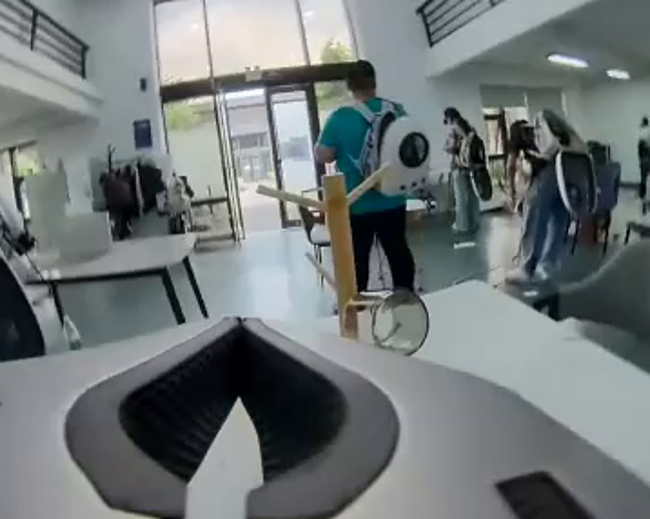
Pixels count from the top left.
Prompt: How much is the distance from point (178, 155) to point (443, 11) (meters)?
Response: ~4.96 meters

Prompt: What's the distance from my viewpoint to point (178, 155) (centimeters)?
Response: ~365 centimeters

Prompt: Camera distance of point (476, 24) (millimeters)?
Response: ~3005 millimeters

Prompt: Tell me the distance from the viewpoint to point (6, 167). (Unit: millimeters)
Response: ~2506 millimeters

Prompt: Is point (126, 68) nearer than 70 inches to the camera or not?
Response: no

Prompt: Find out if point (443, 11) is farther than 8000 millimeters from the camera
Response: no

